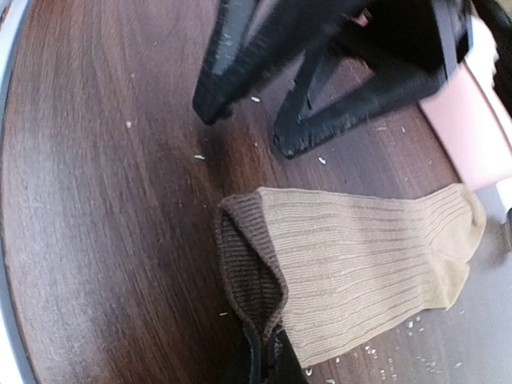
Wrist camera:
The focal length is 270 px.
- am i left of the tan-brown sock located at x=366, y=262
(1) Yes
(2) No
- 1
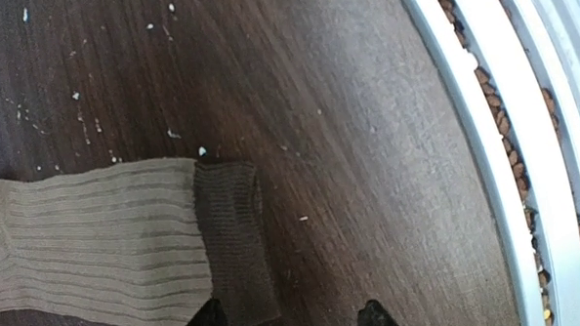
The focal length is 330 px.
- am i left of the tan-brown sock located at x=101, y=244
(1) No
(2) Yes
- 1
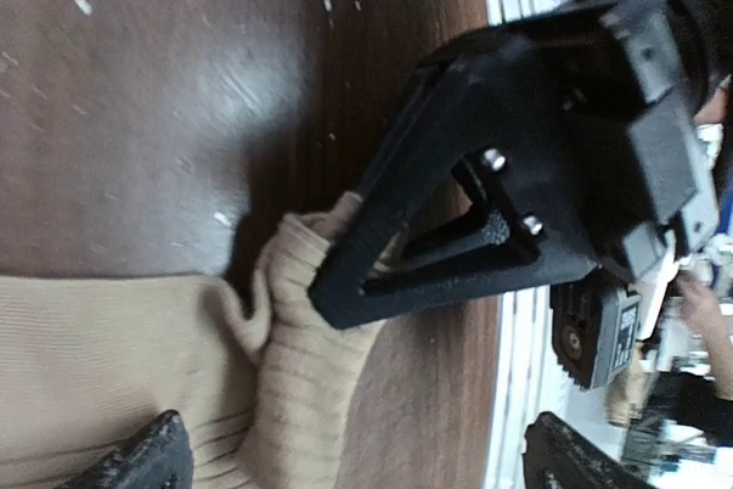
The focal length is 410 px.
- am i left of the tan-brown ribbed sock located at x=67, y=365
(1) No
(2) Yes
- 1
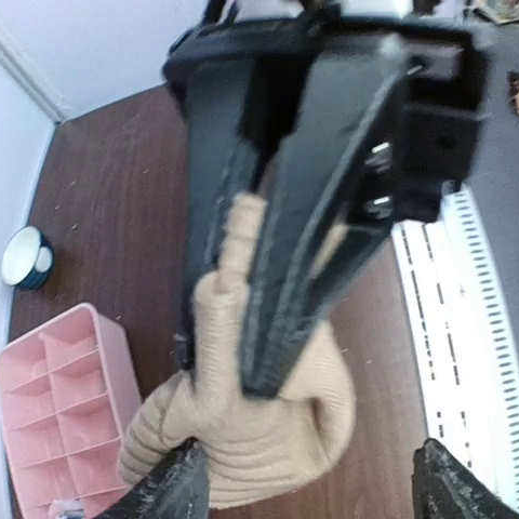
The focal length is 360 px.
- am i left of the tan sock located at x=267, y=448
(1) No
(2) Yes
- 1
